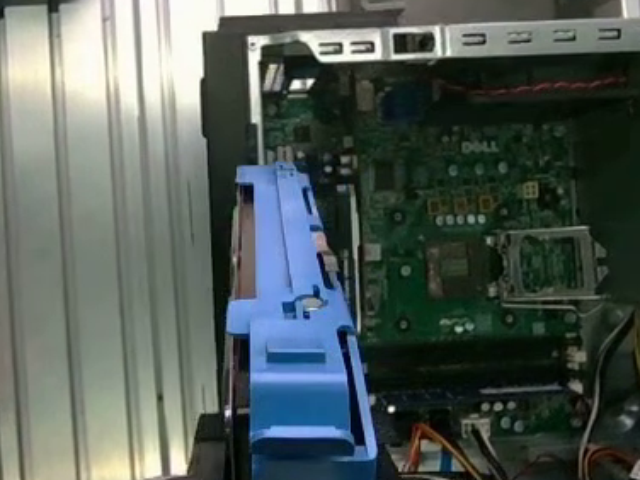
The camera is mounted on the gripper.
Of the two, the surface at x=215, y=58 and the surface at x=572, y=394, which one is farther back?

I'd go with the surface at x=572, y=394.

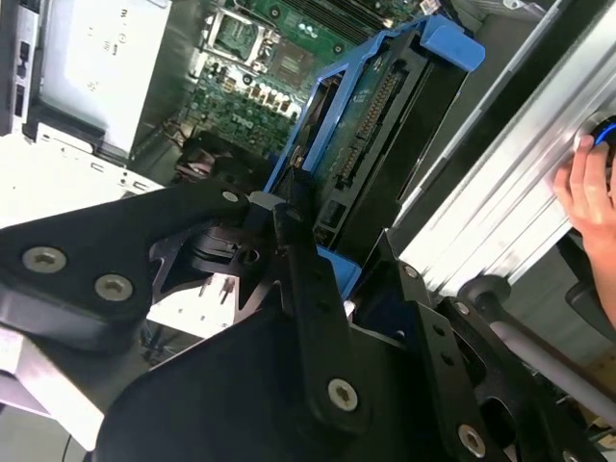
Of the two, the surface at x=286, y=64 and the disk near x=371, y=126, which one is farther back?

I'd go with the surface at x=286, y=64.

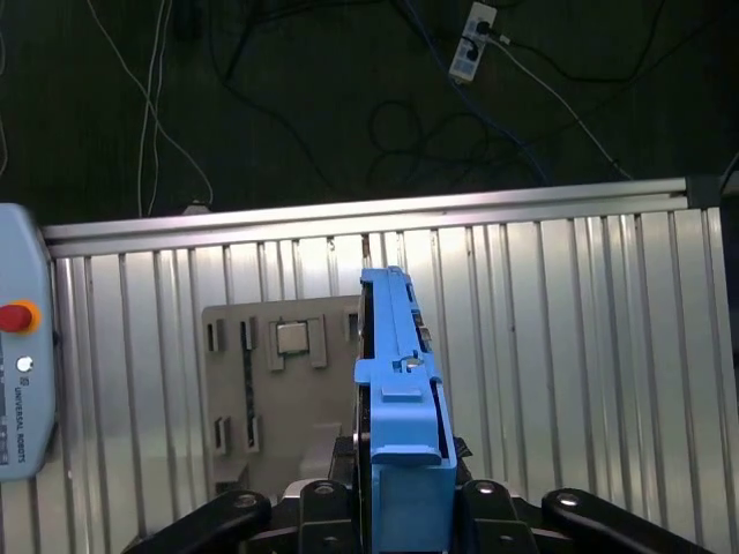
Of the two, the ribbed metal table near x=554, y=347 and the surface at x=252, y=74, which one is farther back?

I'd go with the surface at x=252, y=74.

